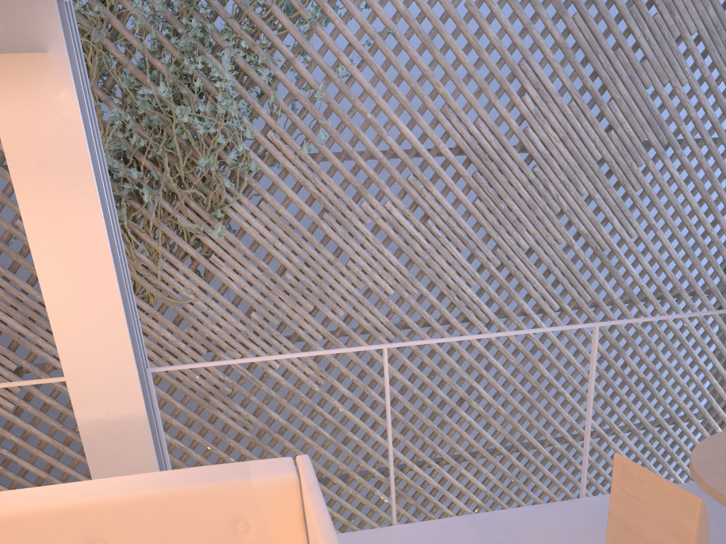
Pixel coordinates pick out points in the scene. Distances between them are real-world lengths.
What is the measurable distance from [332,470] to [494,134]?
247cm

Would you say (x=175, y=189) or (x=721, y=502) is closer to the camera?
(x=721, y=502)

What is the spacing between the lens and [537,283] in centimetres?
344

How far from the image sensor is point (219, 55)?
290cm

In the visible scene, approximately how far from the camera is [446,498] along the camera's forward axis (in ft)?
11.1

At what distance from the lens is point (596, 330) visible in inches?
65.3

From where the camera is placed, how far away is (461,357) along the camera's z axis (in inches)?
134

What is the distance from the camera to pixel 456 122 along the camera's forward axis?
3269 mm

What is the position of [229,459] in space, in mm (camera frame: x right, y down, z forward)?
(-669, 881, 2968)

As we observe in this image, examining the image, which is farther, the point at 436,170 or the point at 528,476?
the point at 528,476

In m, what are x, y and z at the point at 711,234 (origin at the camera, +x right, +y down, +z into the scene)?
(1.94, -0.19, 3.75)

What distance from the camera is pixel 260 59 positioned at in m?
2.97

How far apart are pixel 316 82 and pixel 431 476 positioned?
1951 mm

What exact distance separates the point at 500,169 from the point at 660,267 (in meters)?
1.13

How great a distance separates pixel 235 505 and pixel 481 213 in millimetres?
2551

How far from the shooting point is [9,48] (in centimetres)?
131

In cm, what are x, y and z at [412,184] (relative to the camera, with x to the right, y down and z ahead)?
(23, -37, 322)

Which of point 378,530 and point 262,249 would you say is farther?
point 262,249

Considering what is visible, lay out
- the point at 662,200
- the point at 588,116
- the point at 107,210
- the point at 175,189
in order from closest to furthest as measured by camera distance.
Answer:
the point at 107,210, the point at 175,189, the point at 588,116, the point at 662,200

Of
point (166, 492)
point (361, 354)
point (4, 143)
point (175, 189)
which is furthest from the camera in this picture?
point (361, 354)

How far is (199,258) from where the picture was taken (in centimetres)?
293

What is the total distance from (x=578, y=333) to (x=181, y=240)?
7.10ft

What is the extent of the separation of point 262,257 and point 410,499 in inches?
75.8
